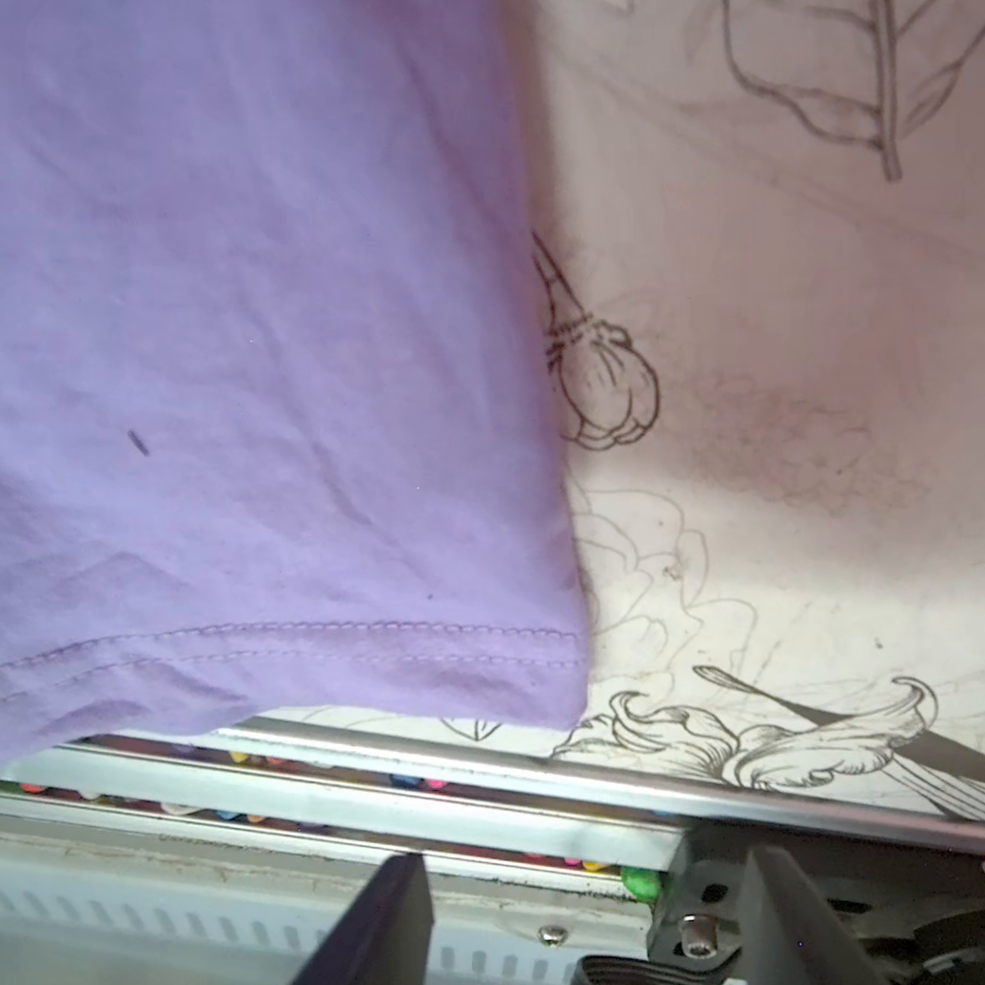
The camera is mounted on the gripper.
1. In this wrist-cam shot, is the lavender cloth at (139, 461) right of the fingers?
no
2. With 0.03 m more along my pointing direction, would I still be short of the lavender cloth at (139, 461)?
yes
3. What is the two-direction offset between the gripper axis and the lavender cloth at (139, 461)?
left 0.082 m; up 0.046 m
